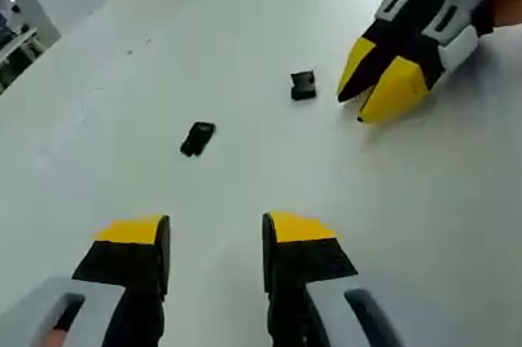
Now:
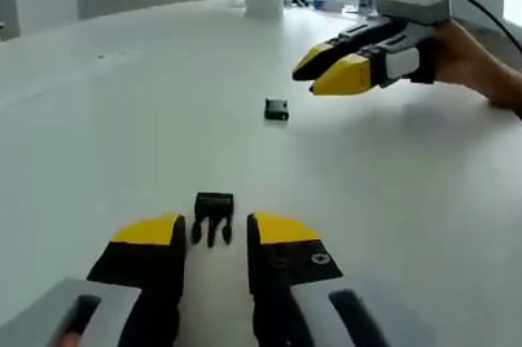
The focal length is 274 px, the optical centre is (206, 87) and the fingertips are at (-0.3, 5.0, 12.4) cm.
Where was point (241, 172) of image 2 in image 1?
[271, 172]
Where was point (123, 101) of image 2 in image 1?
[155, 106]
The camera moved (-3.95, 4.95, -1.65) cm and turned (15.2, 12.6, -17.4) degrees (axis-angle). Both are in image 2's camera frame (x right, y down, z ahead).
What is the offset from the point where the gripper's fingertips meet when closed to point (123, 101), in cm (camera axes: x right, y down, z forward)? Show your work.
Match in image 1: (155, 106)
Lens distortion: small
With the camera's turn undone = (155, 106) rotated by (-15.2, -12.6, 17.4) degrees = (69, 157)
Parallax in y = 157 − 101 = 56 px
Pixels from centre = 157 − 87 = 70 px
Depth = (focal length × move down − pixels from centre × move ahead) / parallax = (274 × 4.95 − 70 × (-1.65)) / 56 = (1356.3 − (-115.5)) / 56 = 1471.8 / 56 = 26.3 cm
Right of the camera ≈ -8.2 cm
Down from the camera ≈ 1.4 cm
From the fingertips = (right, down, depth) − fingertips = (-8.2, 1.4, 26.3) − (-0.3, 5.0, 12.4) = (-7.9, -3.6, 13.9) cm
Would closing now pinch that exact spot? no
